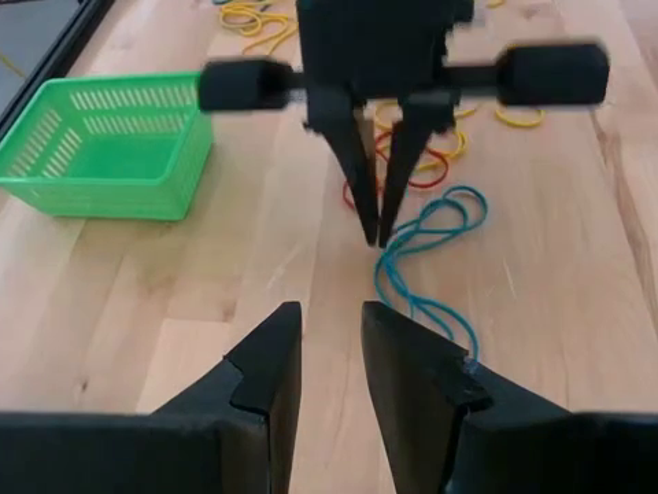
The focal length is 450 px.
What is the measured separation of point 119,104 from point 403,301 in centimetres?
27.5

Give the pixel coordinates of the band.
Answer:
(432, 232)

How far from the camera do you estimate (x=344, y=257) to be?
29.2 centimetres

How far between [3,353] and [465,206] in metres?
0.325

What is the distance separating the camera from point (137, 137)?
1.220 ft

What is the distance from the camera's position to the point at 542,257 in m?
0.278

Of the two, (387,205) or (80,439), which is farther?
(387,205)

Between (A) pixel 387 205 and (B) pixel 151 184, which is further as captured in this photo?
(B) pixel 151 184

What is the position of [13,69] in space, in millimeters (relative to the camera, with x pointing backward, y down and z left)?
(-2064, -881, 1564)

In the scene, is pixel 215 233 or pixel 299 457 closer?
pixel 299 457

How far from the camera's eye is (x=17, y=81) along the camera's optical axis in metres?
2.010

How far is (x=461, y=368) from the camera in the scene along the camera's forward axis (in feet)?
0.239

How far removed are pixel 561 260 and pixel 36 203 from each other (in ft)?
1.193

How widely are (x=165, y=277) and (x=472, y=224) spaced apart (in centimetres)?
20.7

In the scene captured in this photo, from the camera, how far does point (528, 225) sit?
29.1 cm

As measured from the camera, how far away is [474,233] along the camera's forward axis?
29.1cm

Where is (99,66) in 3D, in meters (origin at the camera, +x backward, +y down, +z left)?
(-0.457, -0.194, 0.246)

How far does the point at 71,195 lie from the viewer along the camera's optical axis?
0.296 metres
